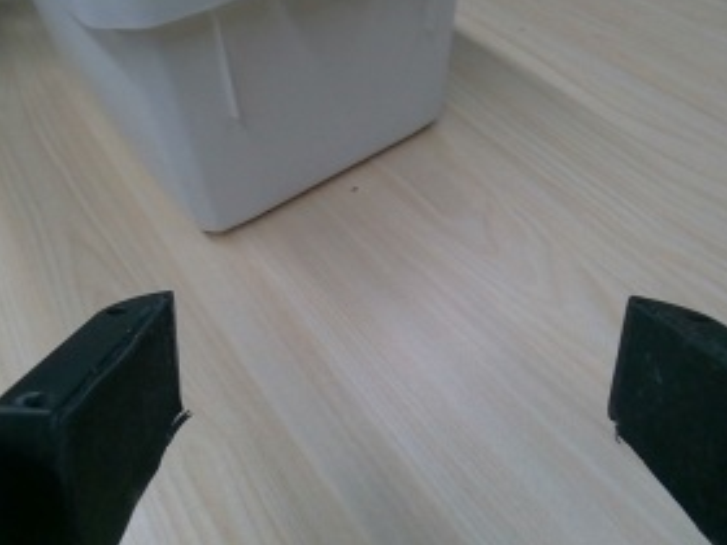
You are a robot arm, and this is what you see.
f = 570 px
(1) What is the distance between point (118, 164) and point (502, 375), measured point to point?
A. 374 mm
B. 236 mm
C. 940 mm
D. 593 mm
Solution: B
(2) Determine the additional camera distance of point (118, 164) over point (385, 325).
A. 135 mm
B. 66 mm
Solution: B
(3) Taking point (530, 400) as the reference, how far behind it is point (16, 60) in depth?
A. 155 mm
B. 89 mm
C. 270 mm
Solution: A
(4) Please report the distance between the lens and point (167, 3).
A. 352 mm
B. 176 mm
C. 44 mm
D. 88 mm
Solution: B
